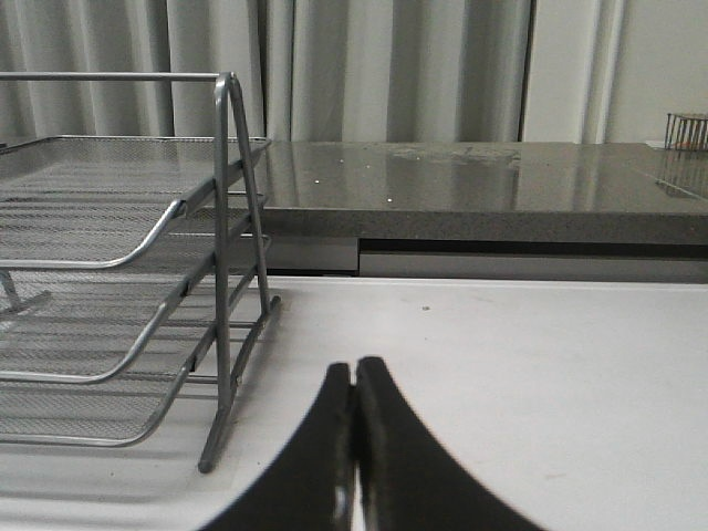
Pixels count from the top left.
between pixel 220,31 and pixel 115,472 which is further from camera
Pixel 220,31 is the more distant one.
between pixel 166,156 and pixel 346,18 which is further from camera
Pixel 346,18 is the more distant one.
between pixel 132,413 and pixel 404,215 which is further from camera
Pixel 404,215 is the more distant one.
